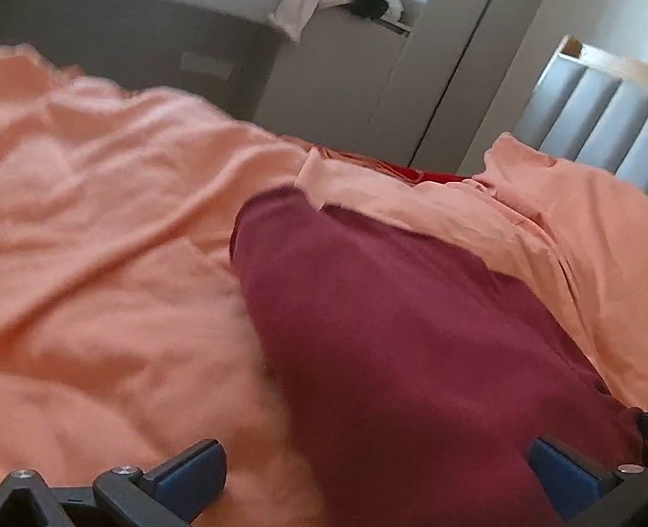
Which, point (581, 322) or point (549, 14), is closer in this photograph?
point (581, 322)

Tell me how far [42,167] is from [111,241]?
14.2 cm

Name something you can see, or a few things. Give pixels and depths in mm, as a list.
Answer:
- orange duvet (27, 248): 257 mm

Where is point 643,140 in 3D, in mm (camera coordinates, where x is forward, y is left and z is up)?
(1110, -907, 400)

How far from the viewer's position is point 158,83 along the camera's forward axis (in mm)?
1997

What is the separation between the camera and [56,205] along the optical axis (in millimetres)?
310

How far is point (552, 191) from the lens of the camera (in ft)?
2.59

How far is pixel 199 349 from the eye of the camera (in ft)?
0.66

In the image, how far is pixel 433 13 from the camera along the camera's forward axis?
1.74m

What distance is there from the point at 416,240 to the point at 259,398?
163 mm

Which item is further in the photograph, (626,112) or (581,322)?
(626,112)

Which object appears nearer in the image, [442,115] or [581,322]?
[581,322]

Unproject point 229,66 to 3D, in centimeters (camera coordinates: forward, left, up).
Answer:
(208.3, 46.4, 94.7)

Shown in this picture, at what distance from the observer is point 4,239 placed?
0.848 feet

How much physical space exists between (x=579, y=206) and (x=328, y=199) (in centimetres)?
48.7

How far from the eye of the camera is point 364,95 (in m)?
1.85

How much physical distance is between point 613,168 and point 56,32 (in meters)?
2.23

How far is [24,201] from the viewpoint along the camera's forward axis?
11.75 inches
